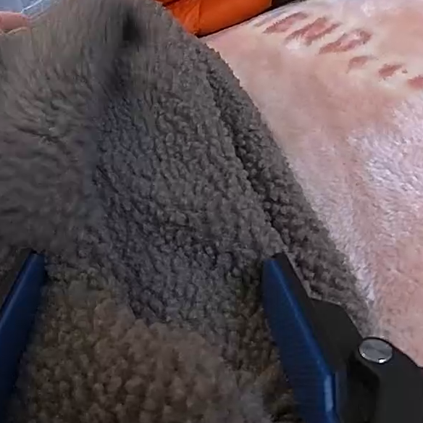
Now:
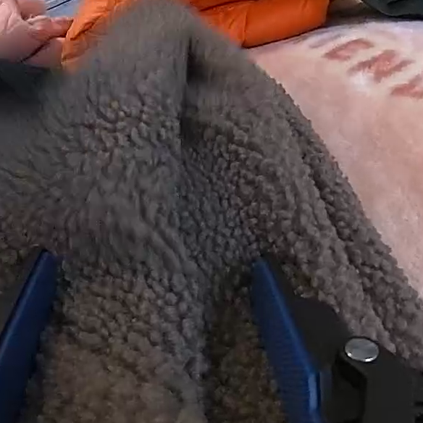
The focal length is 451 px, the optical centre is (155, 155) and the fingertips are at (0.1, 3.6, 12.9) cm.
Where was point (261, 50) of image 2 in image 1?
[214, 35]
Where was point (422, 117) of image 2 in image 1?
[343, 66]
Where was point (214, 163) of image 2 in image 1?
[138, 106]
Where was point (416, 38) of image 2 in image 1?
[348, 3]
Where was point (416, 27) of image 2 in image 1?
out of view
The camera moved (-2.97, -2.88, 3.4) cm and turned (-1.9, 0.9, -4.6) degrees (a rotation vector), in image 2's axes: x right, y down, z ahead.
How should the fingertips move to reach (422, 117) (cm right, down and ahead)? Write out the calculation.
Match in image 1: (343, 66)
Lens distortion: too large to triangulate
Depth by eye ≈ 19.8 cm
Right of the camera ≈ 13.5 cm
Down from the camera ≈ -1.9 cm
From the fingertips = (right, down, depth) − fingertips = (13.5, -1.9, 19.8) − (0.1, 3.6, 12.9) = (13.4, -5.5, 6.9) cm
Would closing now pinch that exact spot? no
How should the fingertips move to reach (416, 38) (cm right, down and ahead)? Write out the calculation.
Match in image 1: (348, 3)
Lens distortion: too large to triangulate
Depth by eye ≈ 25.4 cm
Right of the camera ≈ 17.3 cm
Down from the camera ≈ -7.7 cm
From the fingertips = (right, down, depth) − fingertips = (17.3, -7.7, 25.4) − (0.1, 3.6, 12.9) = (17.2, -11.3, 12.5) cm
Would closing now pinch that exact spot? no
